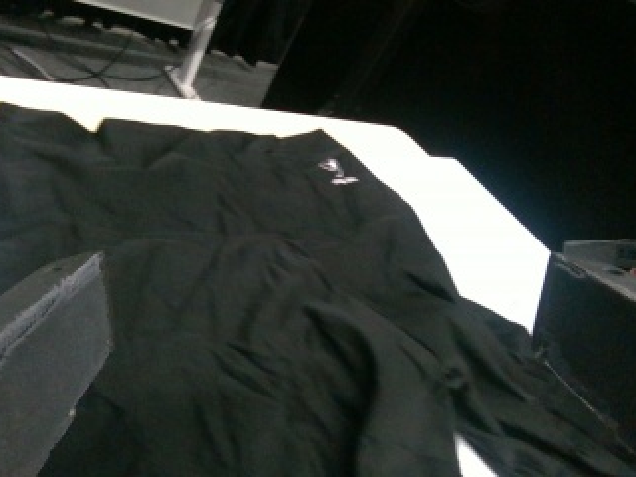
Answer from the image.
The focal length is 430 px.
| distance from camera to the spot at <12, 38> (cm) | 135.1 |
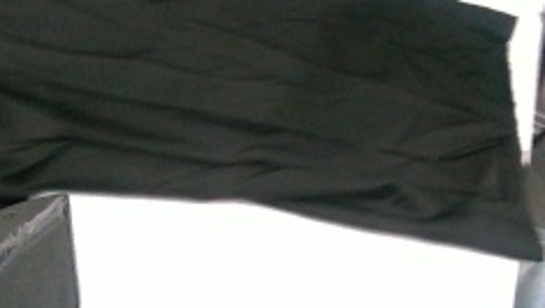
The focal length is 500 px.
| distance from camera to the shorts at <193, 96> (cm) | 23.2 |
